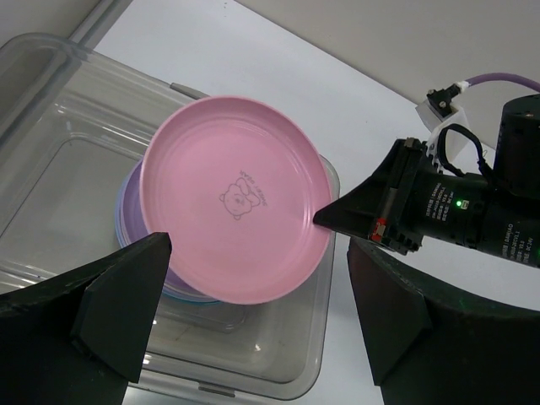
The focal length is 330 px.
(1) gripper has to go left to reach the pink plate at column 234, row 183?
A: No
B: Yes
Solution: B
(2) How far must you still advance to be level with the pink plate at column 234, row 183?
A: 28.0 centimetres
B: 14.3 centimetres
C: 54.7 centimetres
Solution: B
